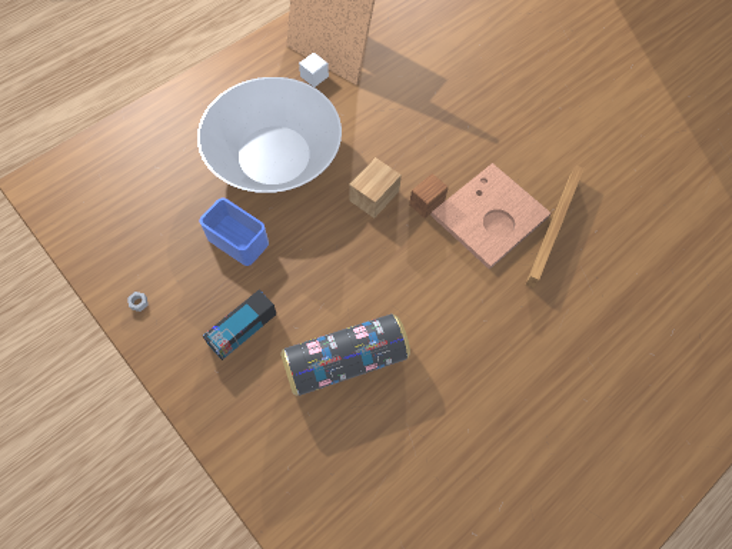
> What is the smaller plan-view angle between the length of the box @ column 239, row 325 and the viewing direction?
about 43°
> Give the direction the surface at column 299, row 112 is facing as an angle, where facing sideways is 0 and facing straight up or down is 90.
about 42°
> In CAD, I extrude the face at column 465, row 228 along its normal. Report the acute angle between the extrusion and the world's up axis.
about 1°
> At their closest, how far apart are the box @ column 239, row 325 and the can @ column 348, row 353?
about 1.8 inches
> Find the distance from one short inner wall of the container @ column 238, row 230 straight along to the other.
about 2.6 inches
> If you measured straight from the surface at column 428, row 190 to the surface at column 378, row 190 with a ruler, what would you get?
about 2.4 inches
